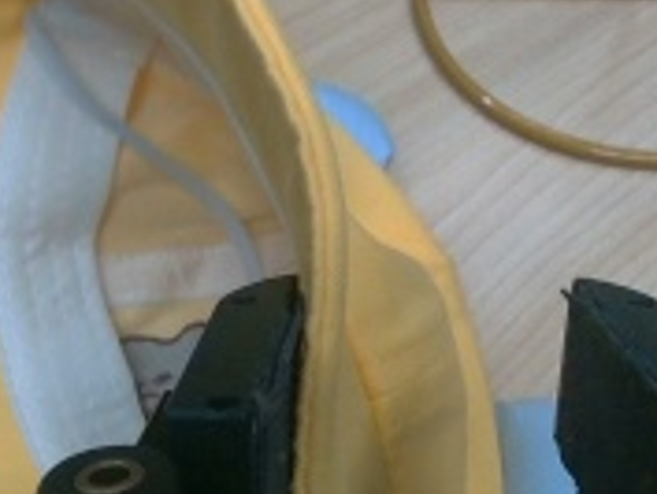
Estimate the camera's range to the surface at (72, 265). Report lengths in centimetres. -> Approximately 23 cm.
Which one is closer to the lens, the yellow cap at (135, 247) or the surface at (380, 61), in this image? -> It looks like the yellow cap at (135, 247) is nearer.
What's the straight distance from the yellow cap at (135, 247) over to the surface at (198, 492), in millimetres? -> That's roughly 170 mm.
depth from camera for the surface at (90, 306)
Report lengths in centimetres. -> Maybe 23 cm.
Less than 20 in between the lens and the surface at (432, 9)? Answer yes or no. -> Yes
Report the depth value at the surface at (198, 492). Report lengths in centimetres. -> 8 cm.
